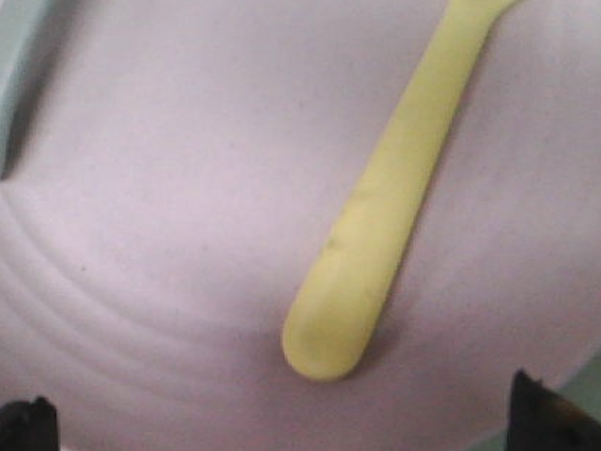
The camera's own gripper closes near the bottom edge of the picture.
What's the distance to the fork from the camera position? Answer in a sentence. -> The depth is 186 millimetres.
Lateral shift needed to align the end effector with the fork? Tell me briefly. -> Looks like 36 millimetres right.
The pale grey-green spoon: nearer than 200 millimetres to the end effector's fingertips? -> Yes
